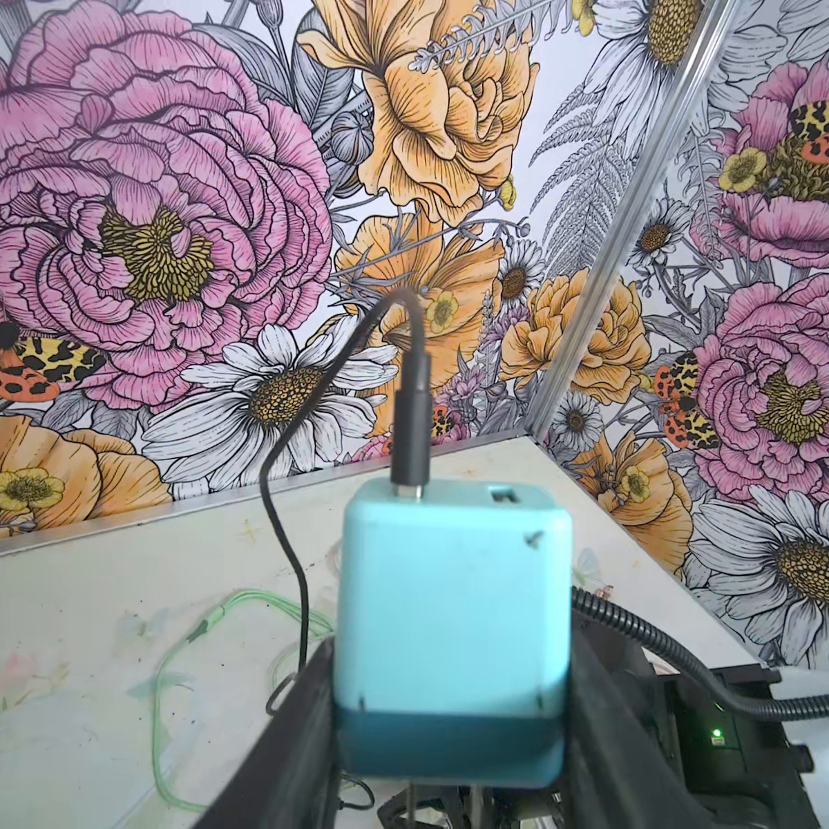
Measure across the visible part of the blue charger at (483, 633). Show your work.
Actual size: about 4.0 cm
Edge pixels: (337, 625), (569, 639)
Size in pixels = sqrt((569 - 337)^2 + (639 - 625)^2) = 232 px
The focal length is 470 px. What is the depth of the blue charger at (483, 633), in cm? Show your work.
Distance = focal length * actual size / size in pixels = 470 * 4.0 / 232 = 8.1 cm
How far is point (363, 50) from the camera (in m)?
0.47
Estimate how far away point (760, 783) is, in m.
0.26
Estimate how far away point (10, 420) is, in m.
0.46
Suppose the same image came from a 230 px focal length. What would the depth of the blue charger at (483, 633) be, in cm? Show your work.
Distance = focal length * actual size / size in pixels = 230 * 4.0 / 232 = 4.0 cm
